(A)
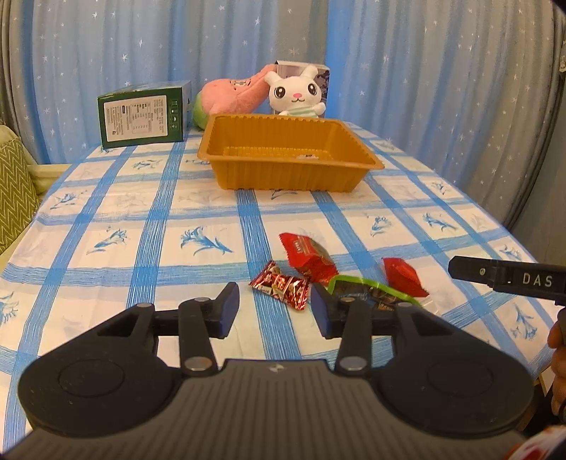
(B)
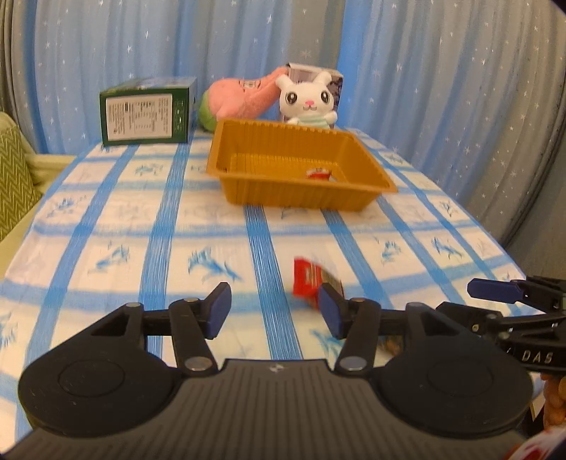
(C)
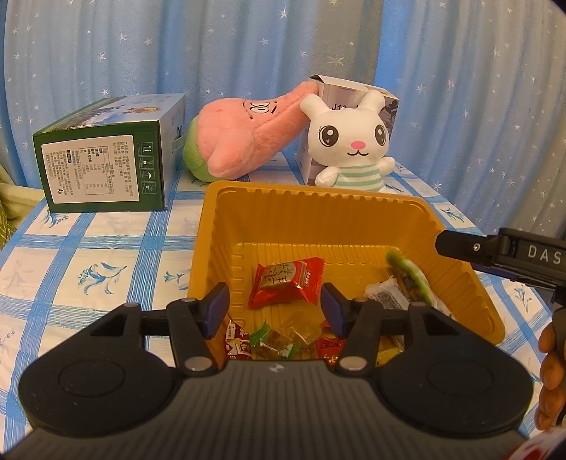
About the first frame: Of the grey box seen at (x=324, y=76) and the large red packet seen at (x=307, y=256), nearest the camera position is the large red packet.
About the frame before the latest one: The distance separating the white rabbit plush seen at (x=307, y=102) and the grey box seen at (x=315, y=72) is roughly 4 in.
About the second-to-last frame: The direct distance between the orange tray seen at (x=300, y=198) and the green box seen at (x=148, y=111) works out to 15 in.
